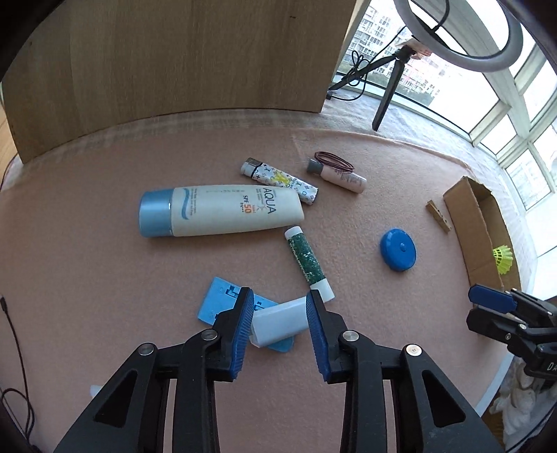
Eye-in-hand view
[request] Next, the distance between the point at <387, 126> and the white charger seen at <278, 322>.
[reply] 41.4 cm
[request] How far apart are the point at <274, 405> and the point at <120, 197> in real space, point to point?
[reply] 25.2 cm
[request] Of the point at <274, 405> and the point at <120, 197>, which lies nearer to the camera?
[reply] the point at <274, 405>
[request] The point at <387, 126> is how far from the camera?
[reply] 34.9 cm
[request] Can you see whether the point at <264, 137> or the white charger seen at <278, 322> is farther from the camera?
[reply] the point at <264, 137>
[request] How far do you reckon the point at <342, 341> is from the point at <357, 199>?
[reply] 21.1 cm
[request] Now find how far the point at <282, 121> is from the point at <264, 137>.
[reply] 5.4 cm
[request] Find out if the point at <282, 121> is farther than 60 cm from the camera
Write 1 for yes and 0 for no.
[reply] 0
